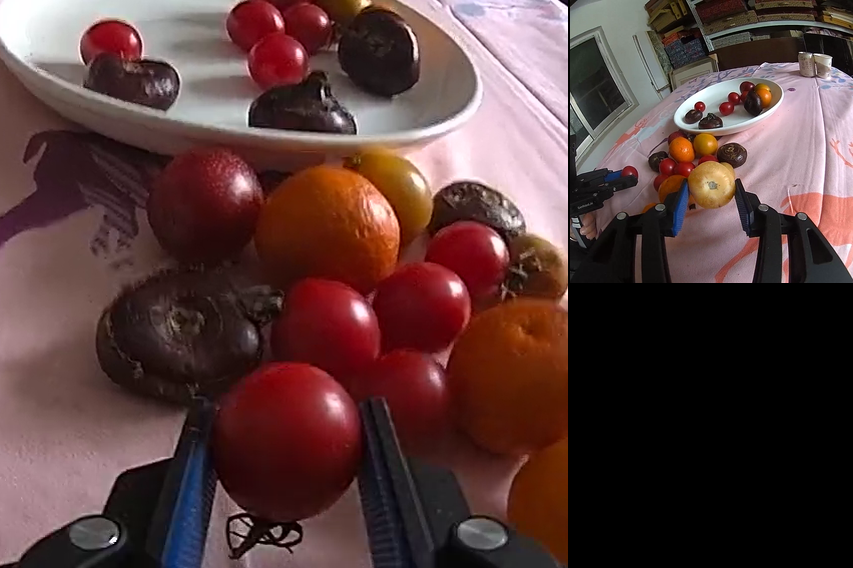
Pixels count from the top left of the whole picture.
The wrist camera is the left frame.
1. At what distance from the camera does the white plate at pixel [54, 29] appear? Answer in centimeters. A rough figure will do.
30 centimeters
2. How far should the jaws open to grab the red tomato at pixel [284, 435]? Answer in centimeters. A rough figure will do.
3 centimeters
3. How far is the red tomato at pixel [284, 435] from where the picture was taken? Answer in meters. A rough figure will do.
0.10 meters
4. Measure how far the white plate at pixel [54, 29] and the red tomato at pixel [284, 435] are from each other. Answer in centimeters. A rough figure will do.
28 centimeters
